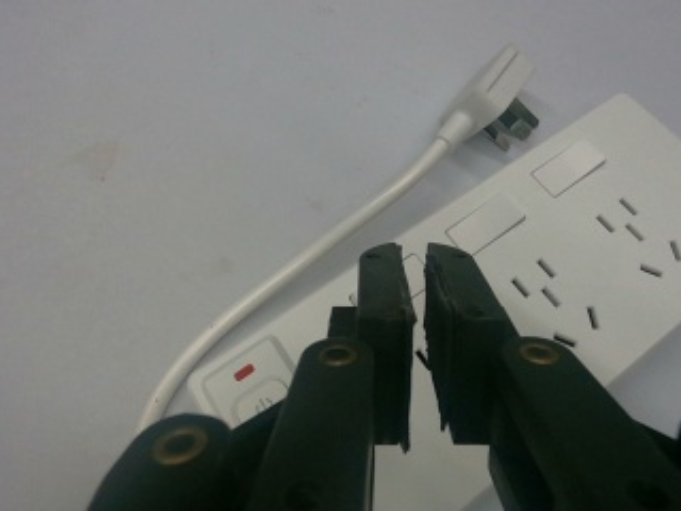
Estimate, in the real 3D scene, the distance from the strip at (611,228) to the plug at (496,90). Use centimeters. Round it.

Approximately 7 centimetres.

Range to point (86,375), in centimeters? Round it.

Approximately 19 centimetres.

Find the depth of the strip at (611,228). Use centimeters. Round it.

Approximately 17 centimetres.

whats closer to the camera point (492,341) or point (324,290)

Point (492,341).

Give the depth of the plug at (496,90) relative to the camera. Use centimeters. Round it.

Approximately 19 centimetres.

